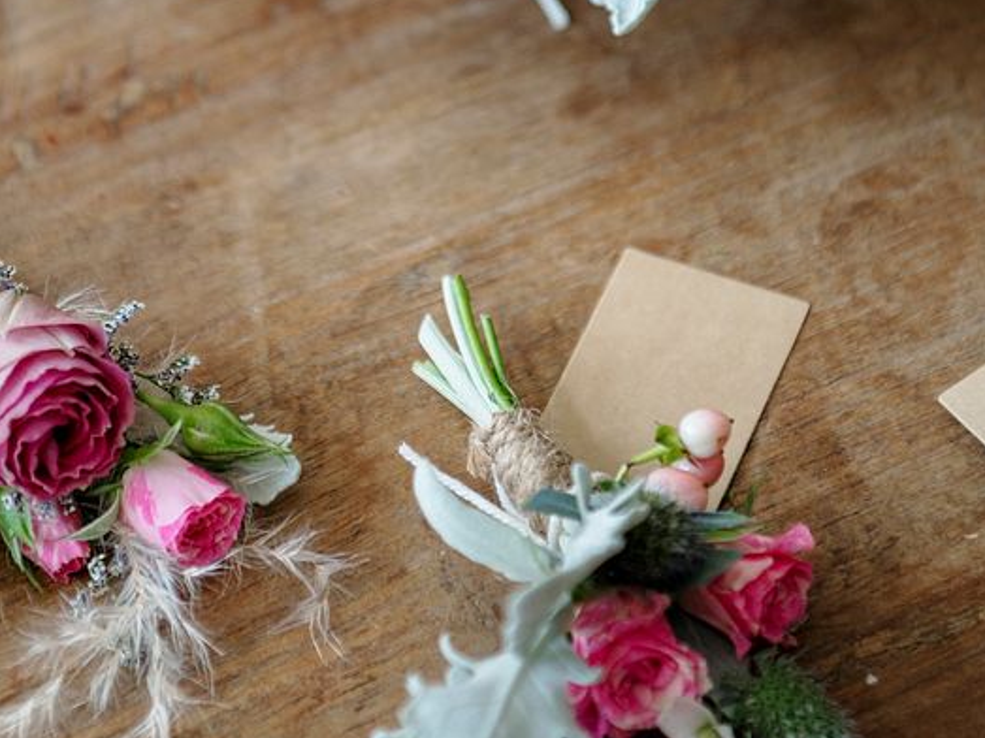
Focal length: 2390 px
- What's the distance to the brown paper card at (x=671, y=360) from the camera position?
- Approx. 45 centimetres.
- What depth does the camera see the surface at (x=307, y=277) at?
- Approx. 47 centimetres.
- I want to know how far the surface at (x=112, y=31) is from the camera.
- Approx. 51 centimetres.
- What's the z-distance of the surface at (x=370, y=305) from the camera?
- Approx. 47 centimetres.
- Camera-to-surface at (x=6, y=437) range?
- Approx. 42 centimetres.
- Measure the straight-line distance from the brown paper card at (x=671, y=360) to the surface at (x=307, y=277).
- Approx. 7 centimetres.
